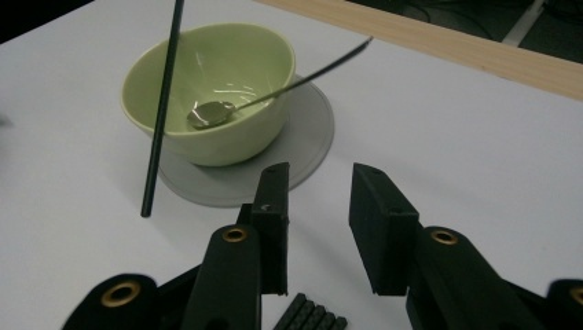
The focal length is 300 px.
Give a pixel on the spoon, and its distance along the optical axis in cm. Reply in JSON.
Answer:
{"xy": [227, 112], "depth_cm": 25.1}

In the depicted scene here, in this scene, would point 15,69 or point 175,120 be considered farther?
point 15,69

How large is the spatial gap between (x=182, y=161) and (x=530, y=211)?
0.257 m

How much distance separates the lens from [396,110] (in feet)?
0.870

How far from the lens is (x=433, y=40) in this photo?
0.359 m

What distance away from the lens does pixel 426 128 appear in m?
0.250

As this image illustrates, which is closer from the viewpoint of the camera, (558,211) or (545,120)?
(558,211)

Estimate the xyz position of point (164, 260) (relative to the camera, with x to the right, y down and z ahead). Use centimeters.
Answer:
(-8.6, 6.5, 20.2)

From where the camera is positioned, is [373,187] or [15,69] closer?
[373,187]

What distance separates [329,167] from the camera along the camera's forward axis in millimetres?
236

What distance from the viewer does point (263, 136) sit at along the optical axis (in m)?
0.205

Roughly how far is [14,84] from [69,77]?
2.51 inches

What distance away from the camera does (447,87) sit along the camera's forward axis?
0.278 metres

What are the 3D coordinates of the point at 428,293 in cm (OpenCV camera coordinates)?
(2.7, 2.6, 5.9)

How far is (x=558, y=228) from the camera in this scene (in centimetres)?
19.2

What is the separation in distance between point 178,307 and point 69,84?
1.209 feet

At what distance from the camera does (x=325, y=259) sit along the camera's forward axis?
7.62 inches

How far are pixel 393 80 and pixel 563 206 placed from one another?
16.5 centimetres
